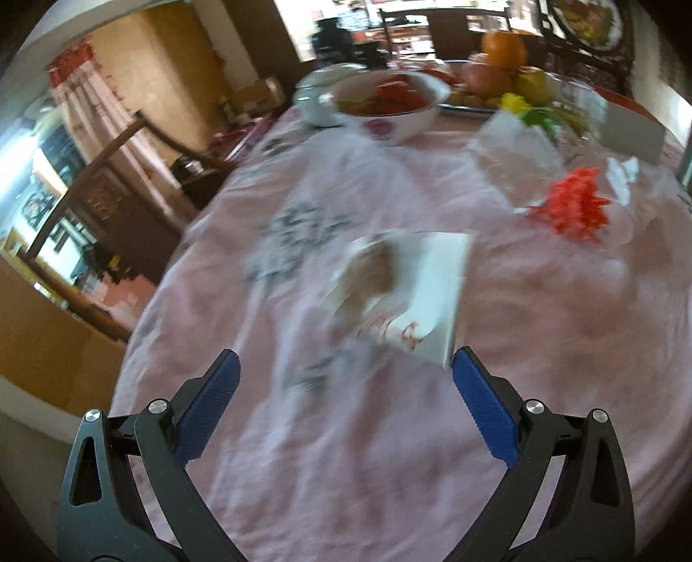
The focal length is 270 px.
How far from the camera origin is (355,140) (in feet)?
1.058

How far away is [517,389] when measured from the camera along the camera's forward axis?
12.1 cm

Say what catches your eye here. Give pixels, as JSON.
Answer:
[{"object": "clear wrapper", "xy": [514, 147]}, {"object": "crushed white paper cup", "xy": [402, 294]}, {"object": "red frilly scrap", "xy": [575, 207]}, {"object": "crumpled tissue", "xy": [623, 177]}]

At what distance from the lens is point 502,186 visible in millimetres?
188

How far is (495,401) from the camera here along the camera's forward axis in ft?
0.230

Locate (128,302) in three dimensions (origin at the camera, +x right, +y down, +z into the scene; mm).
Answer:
(-2263, 274, 2060)

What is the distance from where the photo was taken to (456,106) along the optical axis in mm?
290

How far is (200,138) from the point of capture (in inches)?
63.35

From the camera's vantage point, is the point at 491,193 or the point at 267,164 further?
the point at 267,164

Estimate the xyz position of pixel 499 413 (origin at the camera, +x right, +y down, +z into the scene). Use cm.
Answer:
(4.8, 4.3, 6.6)

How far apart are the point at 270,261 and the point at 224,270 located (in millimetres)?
50

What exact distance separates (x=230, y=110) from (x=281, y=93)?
1.471ft

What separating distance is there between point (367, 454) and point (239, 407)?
0.306 ft

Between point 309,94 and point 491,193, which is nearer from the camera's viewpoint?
point 491,193

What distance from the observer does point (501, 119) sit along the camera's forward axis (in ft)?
0.614

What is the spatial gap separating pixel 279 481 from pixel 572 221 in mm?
253

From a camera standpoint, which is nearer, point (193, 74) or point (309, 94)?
point (309, 94)

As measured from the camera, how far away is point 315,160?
317 millimetres
